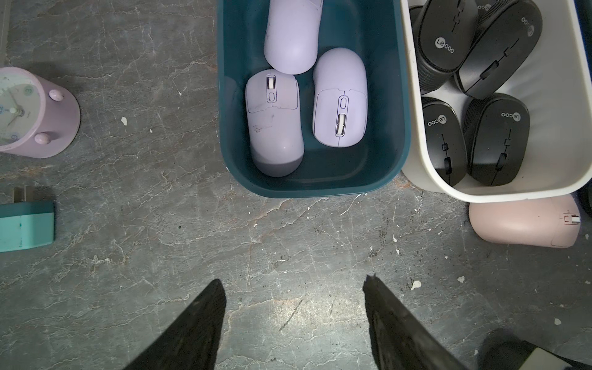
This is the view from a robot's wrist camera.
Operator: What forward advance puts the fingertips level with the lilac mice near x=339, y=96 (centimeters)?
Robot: 15.9 cm.
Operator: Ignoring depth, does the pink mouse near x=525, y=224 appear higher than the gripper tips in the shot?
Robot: Yes.
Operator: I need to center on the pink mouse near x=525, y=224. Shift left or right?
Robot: Right.
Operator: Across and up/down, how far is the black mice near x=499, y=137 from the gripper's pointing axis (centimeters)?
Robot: Right: 21.3 cm and up: 2.5 cm.
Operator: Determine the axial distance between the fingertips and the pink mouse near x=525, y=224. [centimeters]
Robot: 10.0 cm.
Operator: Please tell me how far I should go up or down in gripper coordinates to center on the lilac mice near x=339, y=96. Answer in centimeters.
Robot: Up: 6.1 cm.
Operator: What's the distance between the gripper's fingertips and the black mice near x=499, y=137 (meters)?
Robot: 0.259 m.
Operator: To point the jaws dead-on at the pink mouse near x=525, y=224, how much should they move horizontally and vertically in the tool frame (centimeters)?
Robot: Right: 22.8 cm and down: 4.4 cm.
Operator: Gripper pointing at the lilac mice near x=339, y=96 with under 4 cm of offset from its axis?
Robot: No.
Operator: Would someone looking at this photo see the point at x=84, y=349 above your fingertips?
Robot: No.
